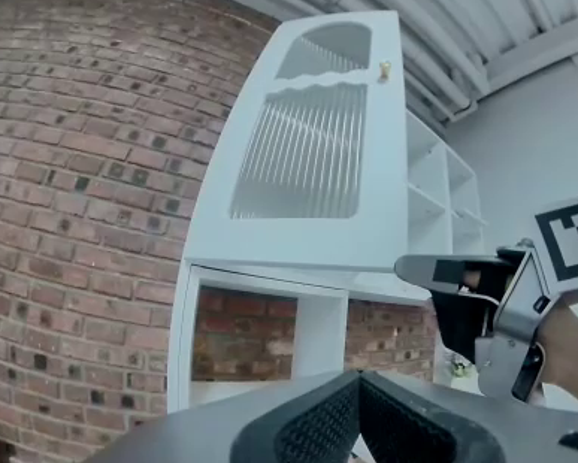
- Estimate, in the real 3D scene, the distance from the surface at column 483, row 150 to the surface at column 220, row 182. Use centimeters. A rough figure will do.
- 154 centimeters
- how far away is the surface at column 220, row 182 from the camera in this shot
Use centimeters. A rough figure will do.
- 36 centimeters
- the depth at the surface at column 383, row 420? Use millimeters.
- 68 millimeters
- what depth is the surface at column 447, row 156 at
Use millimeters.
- 770 millimeters
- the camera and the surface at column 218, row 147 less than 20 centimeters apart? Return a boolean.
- false
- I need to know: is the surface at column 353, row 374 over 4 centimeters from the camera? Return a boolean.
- true
